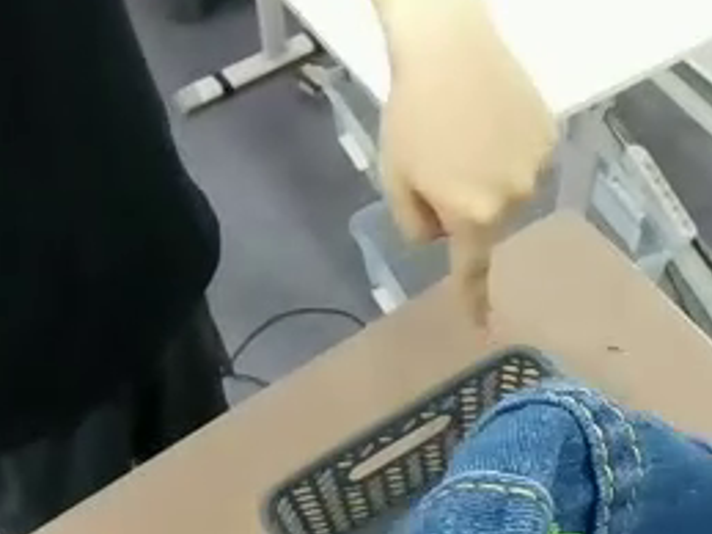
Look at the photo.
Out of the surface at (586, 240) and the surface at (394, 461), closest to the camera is the surface at (394, 461).
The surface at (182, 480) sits 77.7 centimetres from the camera.
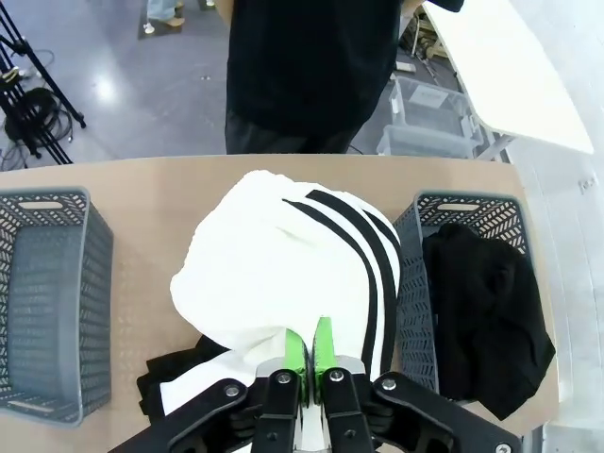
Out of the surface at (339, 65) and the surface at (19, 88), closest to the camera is the surface at (339, 65).
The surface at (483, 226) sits 58.0 centimetres from the camera.
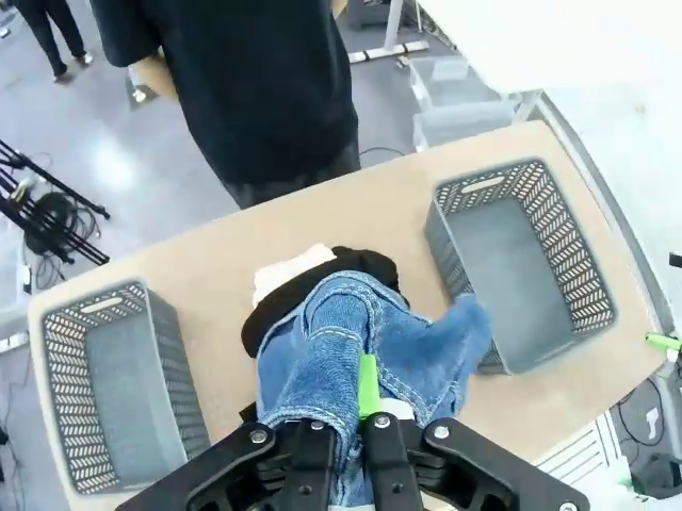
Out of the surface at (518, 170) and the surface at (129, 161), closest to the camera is the surface at (518, 170).
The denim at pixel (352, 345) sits 13.1 centimetres from the camera.
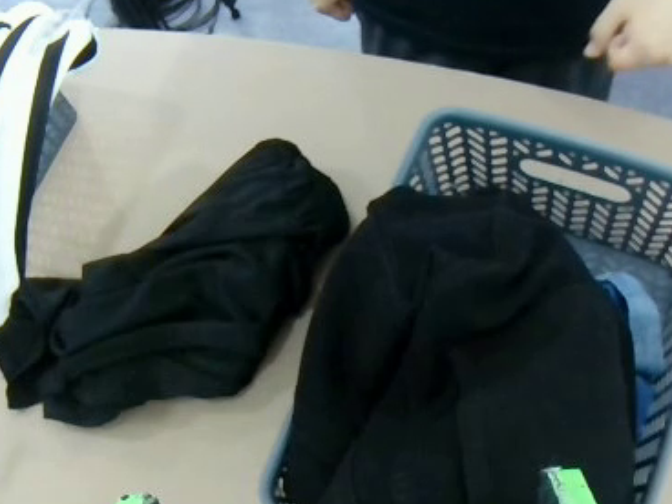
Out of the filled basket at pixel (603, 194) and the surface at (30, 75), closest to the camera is the surface at (30, 75).
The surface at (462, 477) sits 30.1 centimetres from the camera.
